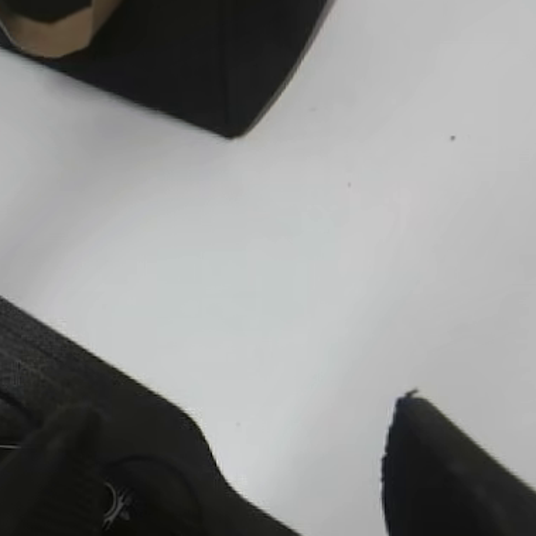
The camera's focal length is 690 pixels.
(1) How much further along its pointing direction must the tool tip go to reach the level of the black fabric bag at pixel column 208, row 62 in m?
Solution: 0.302 m
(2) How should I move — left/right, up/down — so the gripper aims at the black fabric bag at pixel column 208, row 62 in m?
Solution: 0.013 m to the left / 0.041 m up
